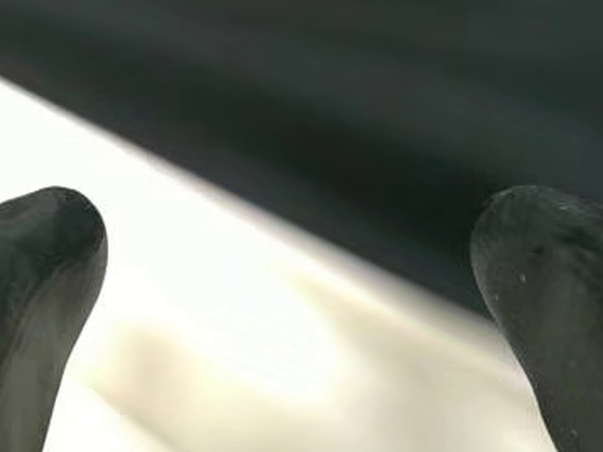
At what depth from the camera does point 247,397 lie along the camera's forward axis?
0.558 feet

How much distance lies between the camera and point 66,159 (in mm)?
222

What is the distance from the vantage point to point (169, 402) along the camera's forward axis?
0.168 metres

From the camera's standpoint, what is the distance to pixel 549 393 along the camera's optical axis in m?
0.087

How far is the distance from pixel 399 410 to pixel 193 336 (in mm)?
56

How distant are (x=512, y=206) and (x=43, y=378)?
6.3cm

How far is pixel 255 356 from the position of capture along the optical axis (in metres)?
0.179

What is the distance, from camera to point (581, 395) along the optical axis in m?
0.079

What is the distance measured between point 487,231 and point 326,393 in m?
0.083

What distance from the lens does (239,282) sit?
193 mm

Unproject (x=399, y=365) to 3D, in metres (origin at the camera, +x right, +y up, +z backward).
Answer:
(0.023, -0.034, -0.172)

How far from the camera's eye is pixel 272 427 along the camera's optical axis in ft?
0.540

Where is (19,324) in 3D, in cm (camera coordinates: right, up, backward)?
(-2.8, -1.0, -6.5)

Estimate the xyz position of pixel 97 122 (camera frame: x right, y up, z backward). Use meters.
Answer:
(-0.072, 0.036, -0.233)

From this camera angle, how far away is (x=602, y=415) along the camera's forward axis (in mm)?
76
